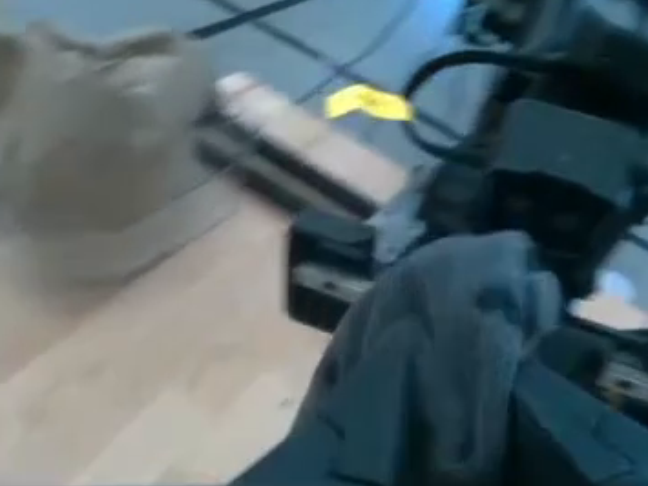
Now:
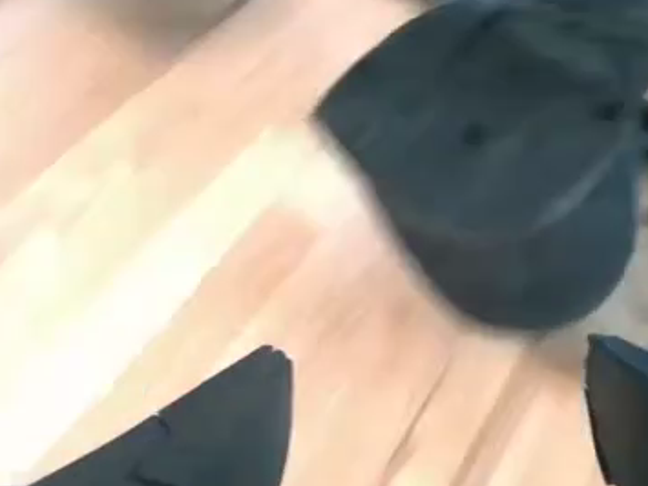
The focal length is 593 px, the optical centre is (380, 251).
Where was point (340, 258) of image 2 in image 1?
out of view
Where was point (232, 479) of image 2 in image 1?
on the gripper
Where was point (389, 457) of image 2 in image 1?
out of view
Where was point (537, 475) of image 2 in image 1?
out of view
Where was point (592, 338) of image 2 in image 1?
on the gripper
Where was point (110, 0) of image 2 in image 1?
[23, 266]
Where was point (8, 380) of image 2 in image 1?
out of view
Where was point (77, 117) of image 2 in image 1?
out of view
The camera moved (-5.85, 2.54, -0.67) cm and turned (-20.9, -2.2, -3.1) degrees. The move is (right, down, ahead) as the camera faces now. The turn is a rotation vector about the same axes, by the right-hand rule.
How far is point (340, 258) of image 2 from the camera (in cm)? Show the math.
Match in image 1: out of view, so can't triangulate
Depth by eye ≈ 47.7 cm
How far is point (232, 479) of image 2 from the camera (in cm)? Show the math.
Match in image 1: it moves with the camera, so can't triangulate
Depth by eye ≈ 7.5 cm
